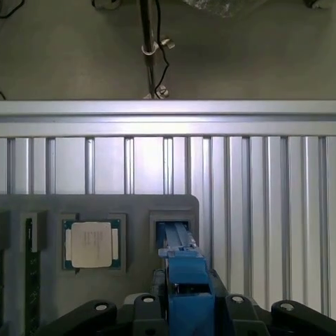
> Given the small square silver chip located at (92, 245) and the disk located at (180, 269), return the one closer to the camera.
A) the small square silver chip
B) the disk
B)
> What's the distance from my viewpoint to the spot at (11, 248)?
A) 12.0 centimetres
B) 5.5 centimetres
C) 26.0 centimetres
C)
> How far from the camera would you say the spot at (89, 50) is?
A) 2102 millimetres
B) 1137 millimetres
B)
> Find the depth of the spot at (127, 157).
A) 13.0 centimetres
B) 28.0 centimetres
B)
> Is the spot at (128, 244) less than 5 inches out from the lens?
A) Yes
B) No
B)
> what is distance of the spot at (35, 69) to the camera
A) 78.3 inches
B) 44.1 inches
B)
